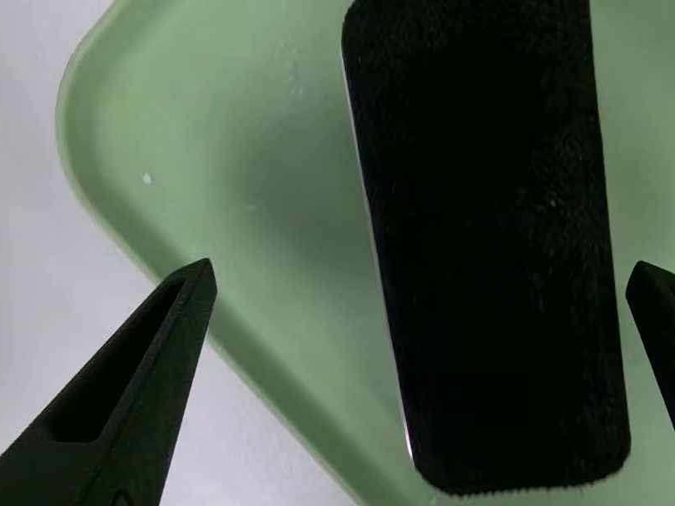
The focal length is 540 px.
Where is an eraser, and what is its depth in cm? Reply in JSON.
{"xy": [493, 250], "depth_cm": 12.3}
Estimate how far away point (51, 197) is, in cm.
17.1
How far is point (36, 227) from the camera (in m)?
0.173
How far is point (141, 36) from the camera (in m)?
0.153
